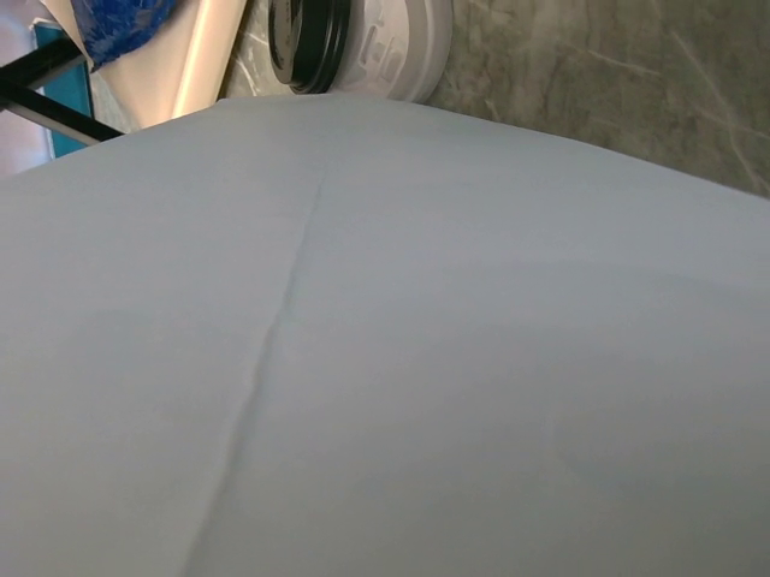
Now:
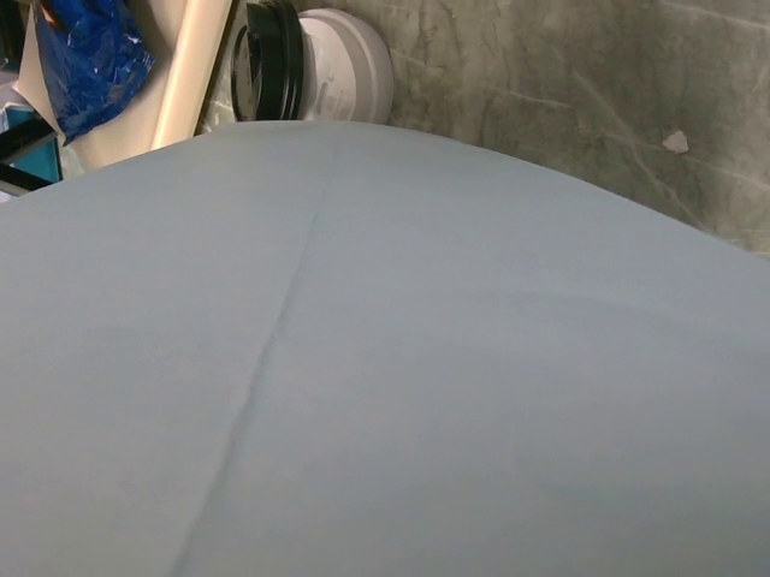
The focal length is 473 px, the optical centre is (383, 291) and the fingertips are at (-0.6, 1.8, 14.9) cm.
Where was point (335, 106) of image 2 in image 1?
[383, 55]
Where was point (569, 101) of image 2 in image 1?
[660, 68]
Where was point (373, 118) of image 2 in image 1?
[426, 70]
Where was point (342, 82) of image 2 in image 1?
[393, 27]
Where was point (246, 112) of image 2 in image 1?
[283, 53]
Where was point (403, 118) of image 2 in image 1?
[457, 72]
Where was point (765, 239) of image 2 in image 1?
out of view
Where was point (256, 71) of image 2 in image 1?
[297, 8]
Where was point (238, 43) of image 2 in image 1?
out of view
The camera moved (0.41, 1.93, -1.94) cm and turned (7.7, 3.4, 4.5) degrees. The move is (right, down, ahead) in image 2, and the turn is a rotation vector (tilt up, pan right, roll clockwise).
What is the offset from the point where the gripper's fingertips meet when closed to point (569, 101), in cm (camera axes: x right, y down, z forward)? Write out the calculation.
Same point in image 1: (660, 68)
Lens distortion: small
Without the rotation = (660, 68) rotated by (-7.7, -3.4, -4.5) degrees = (596, 129)
Parallax in y = 129 - 101 = 28 px
Pixels from centre = 129 - 291 = -162 px
Depth = (focal length · move down - pixels from centre · move ahead) / parallax = (473 · 1.93 - (-162) · (-1.94)) / 28 = (912.89 - 314.28) / 28 = 598.61 / 28 = 21.4 cm
Right of the camera = (x - centre x) · depth / focal length = (569 - 383) · 21.4 / 473 = 8.4 cm
Down from the camera = (y - centre y) · depth / focal length = (101 - 291) · 21.4 / 473 = -8.6 cm
Offset = (right, down, depth) - fingertips = (8.4, -8.6, 21.4) - (-0.6, 1.8, 14.9) = (9.0, -10.4, 6.5) cm
Is that point where the fingertips would close? no
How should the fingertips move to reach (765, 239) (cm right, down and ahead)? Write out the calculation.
Same point in image 1: out of view, so can't triangulate
Estimated depth ≈ 19.0 cm
Right of the camera ≈ 15.6 cm
Down from the camera ≈ -2.1 cm
Offset = (right, down, depth) - fingertips = (15.6, -2.1, 19.0) - (-0.6, 1.8, 14.9) = (16.2, -3.9, 4.1) cm
Is that point where the fingertips would close? no
